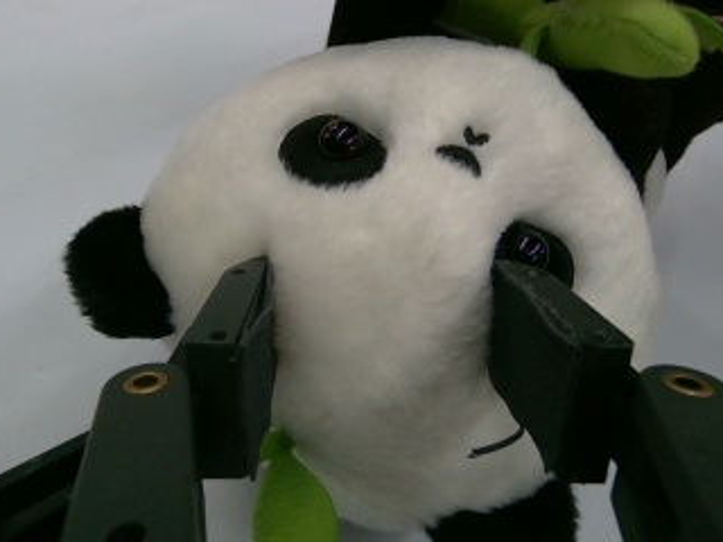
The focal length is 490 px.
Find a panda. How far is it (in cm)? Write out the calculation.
Position in the image: (410, 161)
Edge pixels: (288, 433), (561, 81)
Size in pixels = √((561 − 288)² + (433 − 81)²) = 445 px
Physical size ≈ 11.5 cm
Distance from the camera = focal length × physical size / size in pixels = 490 × 11.5 / 445 = 12.7 cm
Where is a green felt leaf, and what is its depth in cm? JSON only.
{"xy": [297, 516], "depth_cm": 11.6}
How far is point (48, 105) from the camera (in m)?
0.24
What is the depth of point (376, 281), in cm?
11.5
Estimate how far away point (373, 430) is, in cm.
10.6
